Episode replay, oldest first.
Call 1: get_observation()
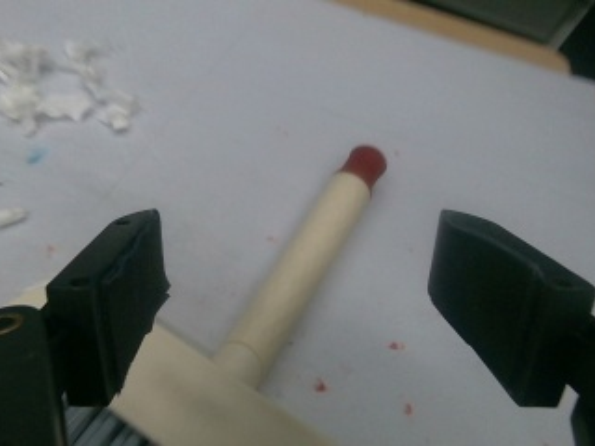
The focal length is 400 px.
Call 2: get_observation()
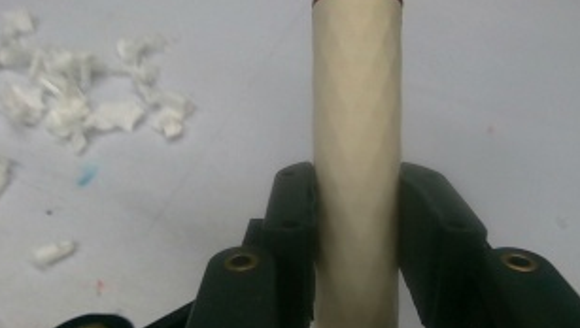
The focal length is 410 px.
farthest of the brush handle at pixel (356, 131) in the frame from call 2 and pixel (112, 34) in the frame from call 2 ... Pixel (112, 34) in the frame from call 2.
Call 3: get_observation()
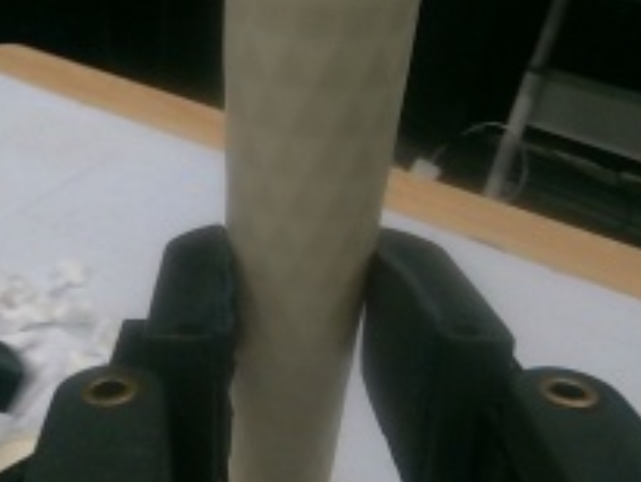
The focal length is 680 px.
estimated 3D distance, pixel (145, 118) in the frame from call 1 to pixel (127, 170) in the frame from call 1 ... 42 millimetres.
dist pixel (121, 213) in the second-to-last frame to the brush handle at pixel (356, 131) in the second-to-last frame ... 138 millimetres.
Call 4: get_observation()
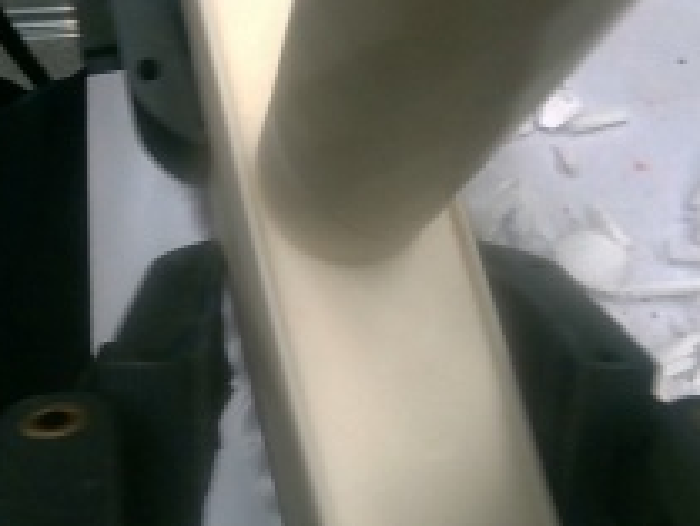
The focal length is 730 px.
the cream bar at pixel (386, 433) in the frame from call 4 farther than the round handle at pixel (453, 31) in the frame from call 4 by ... 26 millimetres.
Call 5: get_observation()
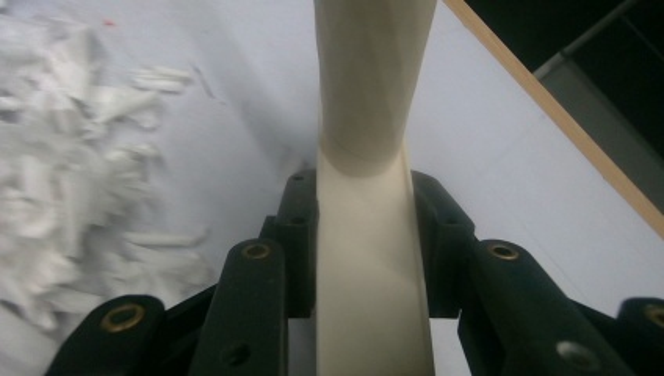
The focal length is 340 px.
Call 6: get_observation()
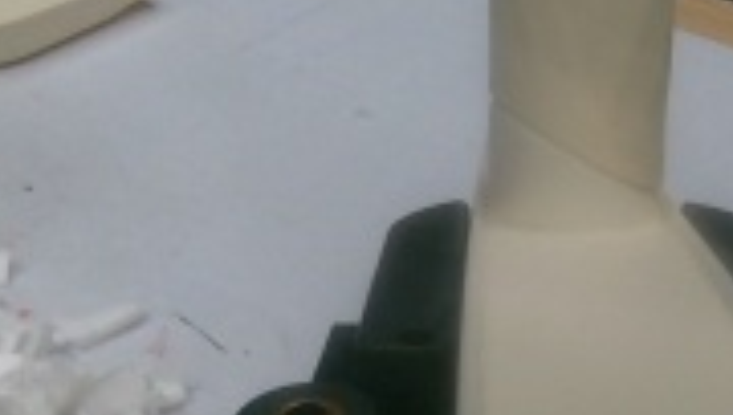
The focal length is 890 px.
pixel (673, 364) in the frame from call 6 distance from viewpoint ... 78 millimetres.
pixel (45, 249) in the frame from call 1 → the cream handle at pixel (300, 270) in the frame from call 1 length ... 115 millimetres.
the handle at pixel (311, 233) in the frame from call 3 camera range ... 90 millimetres.
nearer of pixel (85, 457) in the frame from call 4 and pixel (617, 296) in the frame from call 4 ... Pixel (85, 457) in the frame from call 4.
